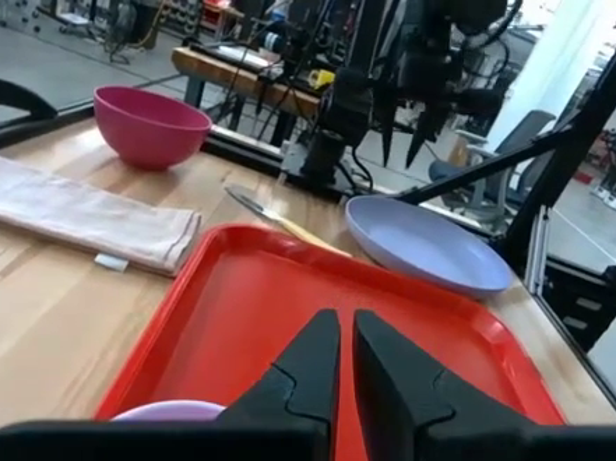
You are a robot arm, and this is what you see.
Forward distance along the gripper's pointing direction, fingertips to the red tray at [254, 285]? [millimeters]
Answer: 312 millimeters.
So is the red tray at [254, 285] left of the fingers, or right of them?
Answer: Left.
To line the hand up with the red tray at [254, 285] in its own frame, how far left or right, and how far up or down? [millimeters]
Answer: Left by 64 millimeters; down by 125 millimeters.
